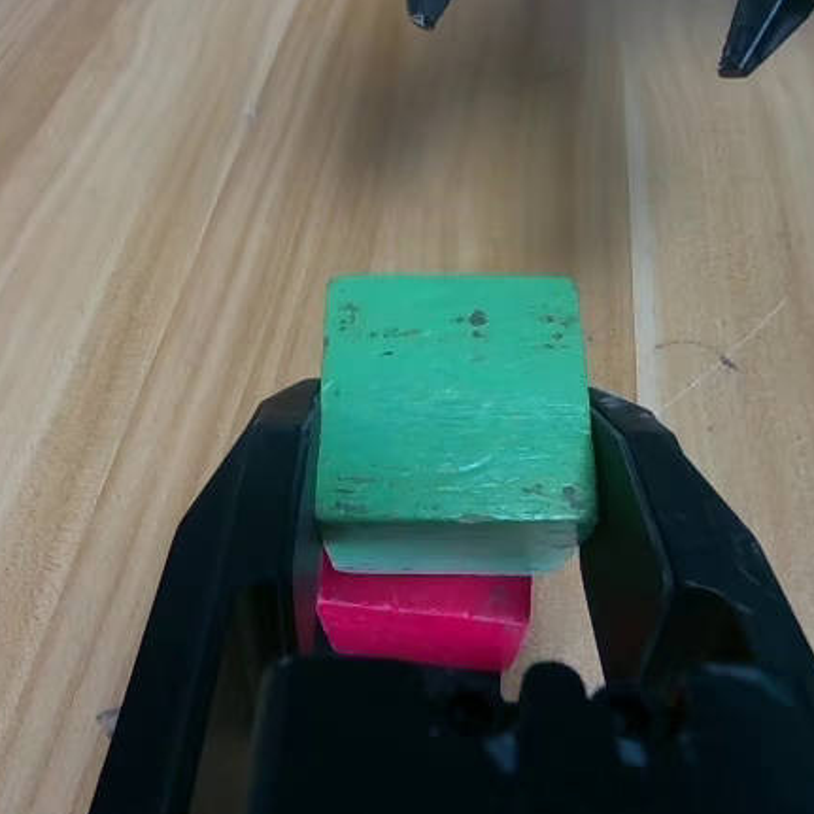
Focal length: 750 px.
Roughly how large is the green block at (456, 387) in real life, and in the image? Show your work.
Real size ≈ 4.7 cm
Edges: (456, 276), (456, 571)
Size in pixels = 571 - 276 = 295 px
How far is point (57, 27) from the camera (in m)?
0.33
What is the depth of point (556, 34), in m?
0.31
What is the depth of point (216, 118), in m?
0.29
